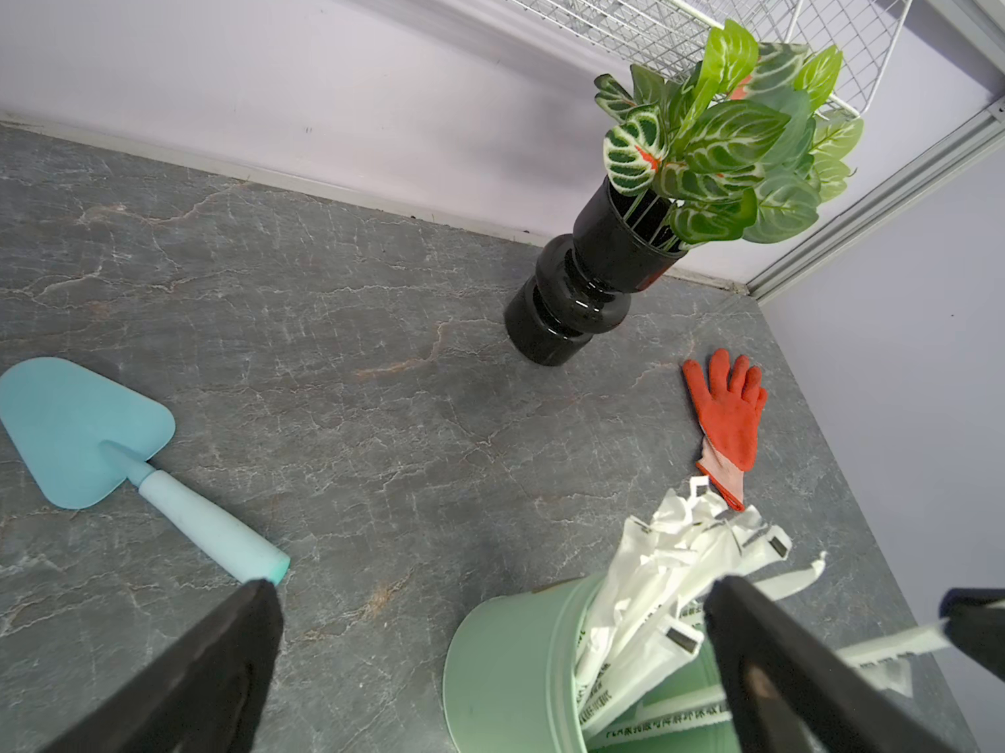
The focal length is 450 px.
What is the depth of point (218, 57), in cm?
37.6
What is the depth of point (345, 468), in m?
0.348
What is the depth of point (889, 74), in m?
0.506
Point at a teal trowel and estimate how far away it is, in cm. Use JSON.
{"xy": [86, 430], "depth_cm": 28.1}
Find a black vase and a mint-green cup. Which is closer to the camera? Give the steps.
Black vase: pixel (600, 262), depth ≈ 37.1 cm
Mint-green cup: pixel (512, 649), depth ≈ 24.5 cm
Comparison: 24.5 < 37.1
Closer to the camera: mint-green cup
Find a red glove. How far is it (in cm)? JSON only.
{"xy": [728, 402], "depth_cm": 58.3}
